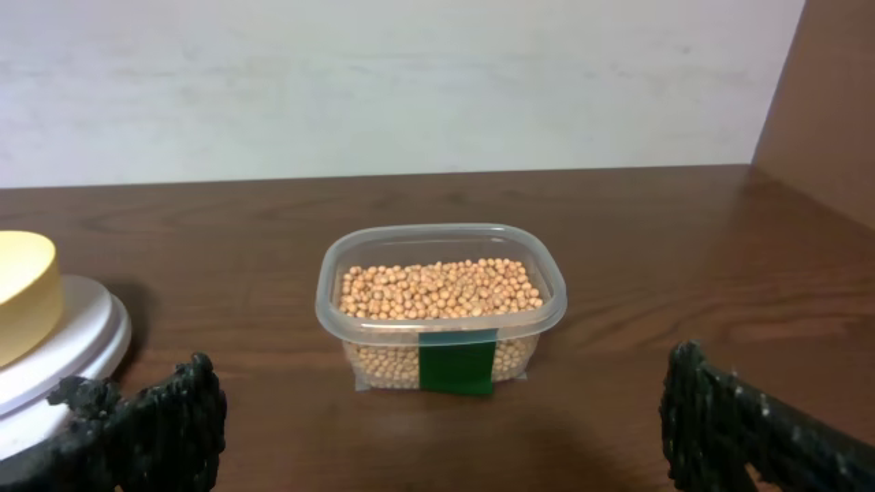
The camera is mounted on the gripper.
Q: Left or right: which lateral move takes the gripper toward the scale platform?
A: left
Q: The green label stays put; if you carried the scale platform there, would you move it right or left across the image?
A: right
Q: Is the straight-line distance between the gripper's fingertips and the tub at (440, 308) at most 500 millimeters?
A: Yes
